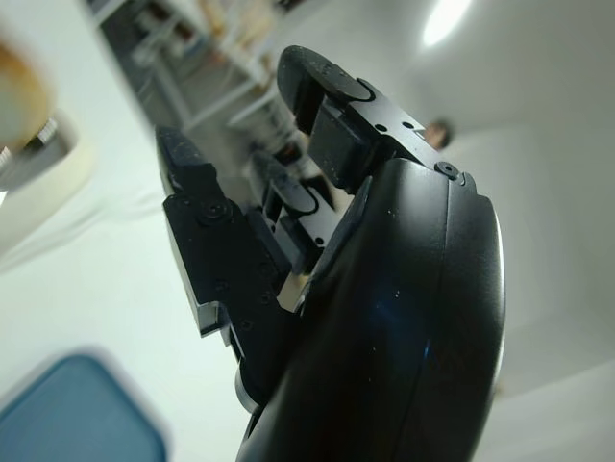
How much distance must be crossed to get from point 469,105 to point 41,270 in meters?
4.262

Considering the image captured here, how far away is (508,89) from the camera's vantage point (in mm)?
3150

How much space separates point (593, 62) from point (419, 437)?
3910 millimetres

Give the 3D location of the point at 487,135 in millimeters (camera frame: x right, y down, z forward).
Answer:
(2319, -1105, 3502)

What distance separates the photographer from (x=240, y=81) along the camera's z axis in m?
2.772

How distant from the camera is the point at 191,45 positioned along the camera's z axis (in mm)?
2718

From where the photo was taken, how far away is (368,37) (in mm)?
3867

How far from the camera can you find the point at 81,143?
19.5cm

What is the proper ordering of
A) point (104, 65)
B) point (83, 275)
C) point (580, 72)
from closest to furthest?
point (83, 275) < point (104, 65) < point (580, 72)

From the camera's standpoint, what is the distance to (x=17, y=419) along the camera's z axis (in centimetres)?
22.0

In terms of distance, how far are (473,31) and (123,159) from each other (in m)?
4.034

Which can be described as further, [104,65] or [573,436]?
[573,436]

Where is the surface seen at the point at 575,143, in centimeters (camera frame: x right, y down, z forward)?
(285.6, -84.3, 290.1)

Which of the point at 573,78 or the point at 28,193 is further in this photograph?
the point at 573,78

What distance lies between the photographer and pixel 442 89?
3.625m

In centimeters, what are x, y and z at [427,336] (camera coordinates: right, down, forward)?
(2.4, 2.0, 5.2)

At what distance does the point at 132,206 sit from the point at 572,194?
4.237m

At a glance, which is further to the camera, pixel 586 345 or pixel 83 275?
pixel 586 345

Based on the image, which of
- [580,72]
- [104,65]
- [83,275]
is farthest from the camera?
[580,72]

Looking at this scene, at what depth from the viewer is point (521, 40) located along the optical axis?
2.841m

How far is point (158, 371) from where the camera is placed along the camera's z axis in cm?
35.6

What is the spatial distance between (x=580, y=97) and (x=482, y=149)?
1.025m

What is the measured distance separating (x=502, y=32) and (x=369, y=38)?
1.570 m
